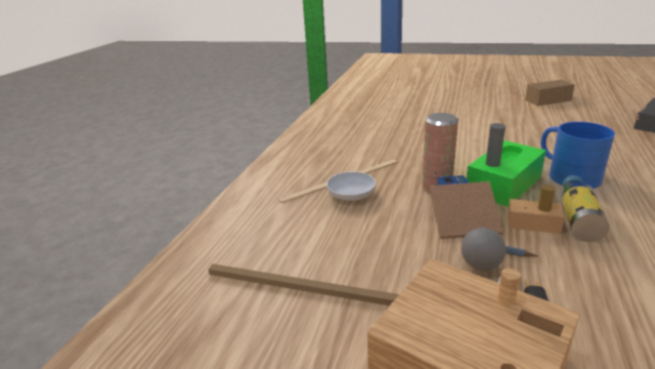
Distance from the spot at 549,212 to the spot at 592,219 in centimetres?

5.6

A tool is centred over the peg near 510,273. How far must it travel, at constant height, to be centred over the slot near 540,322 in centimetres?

3.9

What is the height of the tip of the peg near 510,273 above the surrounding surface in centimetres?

3.4

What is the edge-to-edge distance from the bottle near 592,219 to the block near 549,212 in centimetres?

0.8

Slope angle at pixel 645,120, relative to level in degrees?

89

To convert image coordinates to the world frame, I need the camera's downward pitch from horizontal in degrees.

28

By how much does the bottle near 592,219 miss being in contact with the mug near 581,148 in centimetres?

2.6

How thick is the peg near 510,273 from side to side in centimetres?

1.8

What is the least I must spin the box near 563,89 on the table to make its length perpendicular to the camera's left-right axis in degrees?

77

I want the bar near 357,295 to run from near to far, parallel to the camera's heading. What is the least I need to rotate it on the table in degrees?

71

